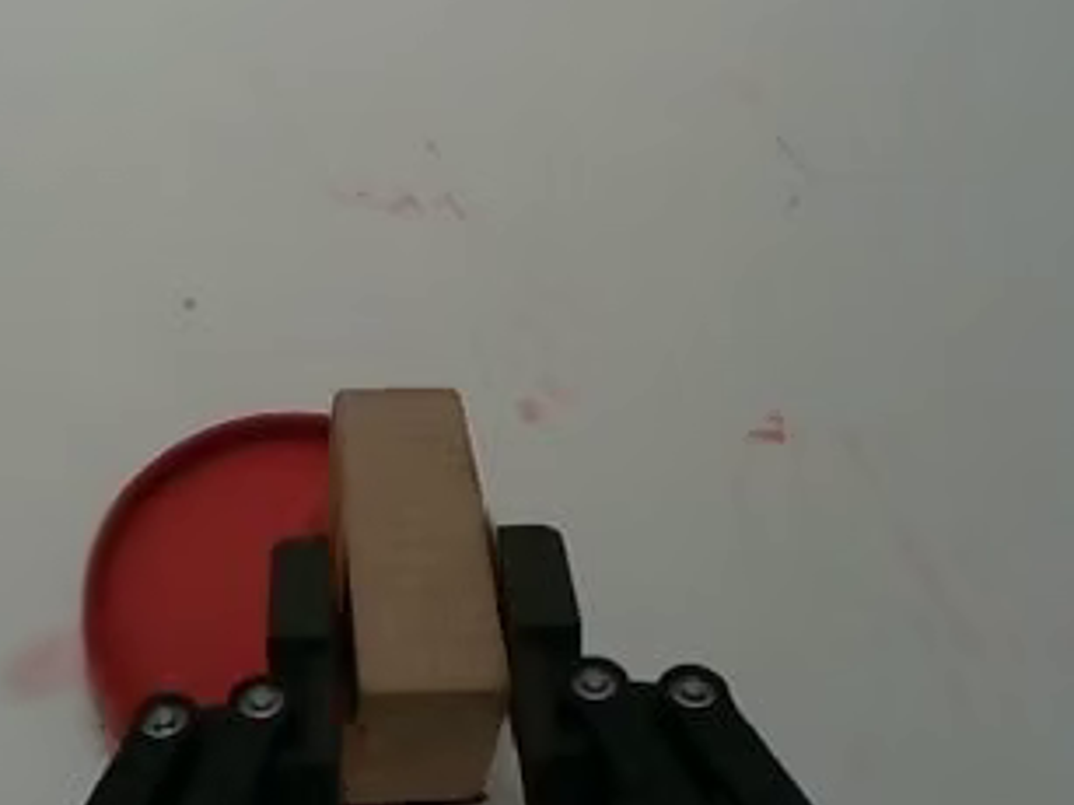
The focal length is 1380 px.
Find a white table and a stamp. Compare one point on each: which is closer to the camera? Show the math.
White table: pixel (841, 187), depth ≈ 29.0 cm
Stamp: pixel (418, 589), depth ≈ 16.2 cm
Comparison: 16.2 < 29.0
Answer: stamp
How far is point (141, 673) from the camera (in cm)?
20.3
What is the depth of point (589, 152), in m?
0.287
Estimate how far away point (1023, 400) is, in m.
0.263
